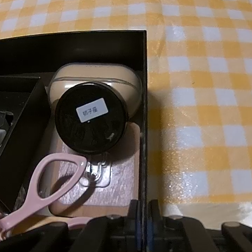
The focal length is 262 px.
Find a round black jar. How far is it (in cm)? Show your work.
Position in the image: (90, 116)
Edge pixels: (64, 143), (116, 91)
Apparent size = sqrt((116 - 64)**2 + (143 - 91)**2) = 74 px
True size ~ 4.8 cm
Distance from the camera = focal length * true size / apparent size = 262 * 4.8 / 74 = 17.0 cm
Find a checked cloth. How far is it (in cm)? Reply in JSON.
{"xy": [210, 3], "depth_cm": 27.3}
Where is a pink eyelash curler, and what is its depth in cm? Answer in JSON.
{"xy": [28, 199], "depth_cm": 14.8}
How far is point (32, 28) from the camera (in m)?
0.26
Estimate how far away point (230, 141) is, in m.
0.21
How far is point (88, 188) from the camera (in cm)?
17.5
